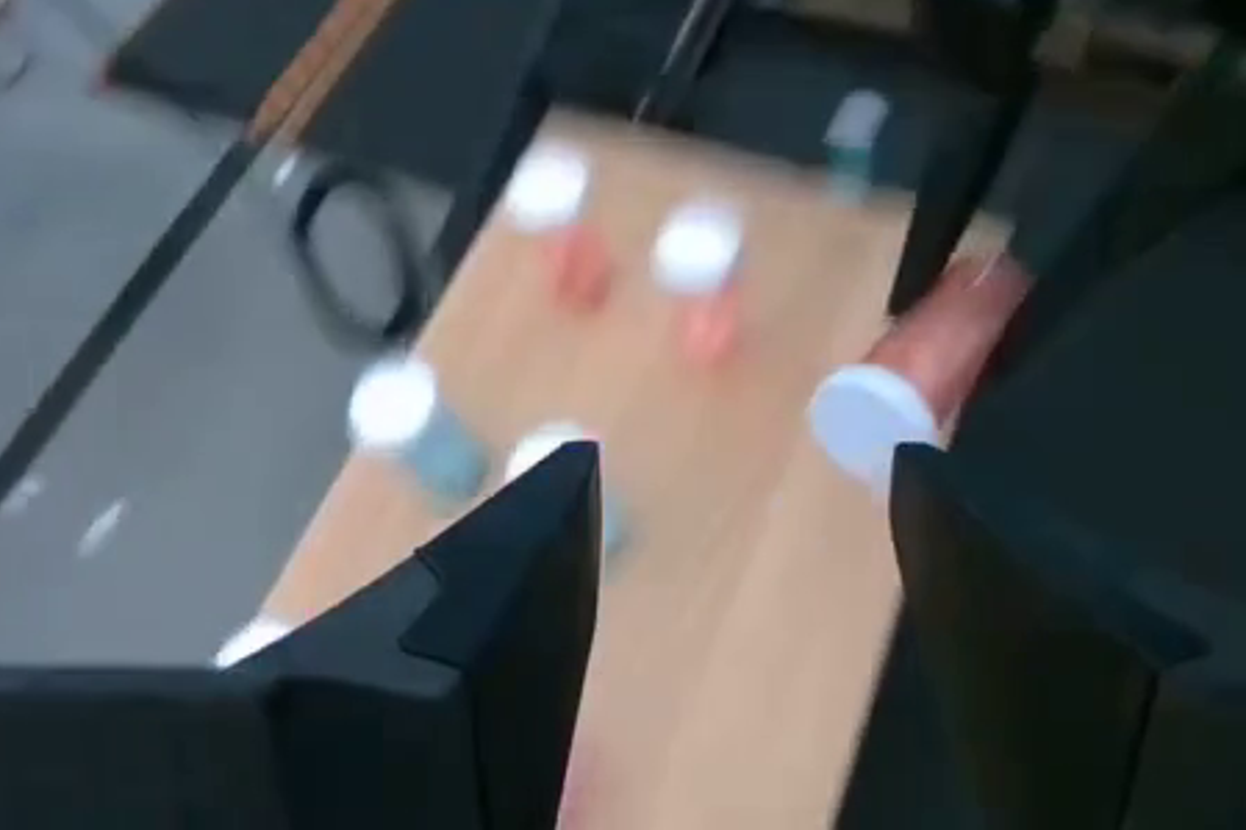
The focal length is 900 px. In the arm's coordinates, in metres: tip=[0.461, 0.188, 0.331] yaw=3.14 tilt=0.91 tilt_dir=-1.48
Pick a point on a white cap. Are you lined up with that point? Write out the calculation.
White cap: at (867, 409)
Going straight down, the gripper lands at: (768, 733)
Gap right in the picture ≈ 0.027 m
Gap up in the picture ≈ 0.051 m
Picture right, in the arm's axes = (cos(yaw), sin(yaw)) = (cos(3.14), sin(3.14)) = (-1.000, 0.002)
Picture up, in the arm's axes = (-sin(yaw), cos(yaw)) = (-0.002, -1.000)
Move = gap right * picture right + gap up * picture up = 0.027 * (-1.000, 0.002) + 0.051 * (-0.002, -1.000) = (-0.027, -0.051) m
Target = tip + move = (0.461, 0.188) + (-0.027, -0.051) = (0.434, 0.137) m
Length of the move = sqrt((-0.027)^2 + (-0.051)^2) = 0.058 m
Lined up (within 0.02 m)? 0.058 >= 0.02, so no
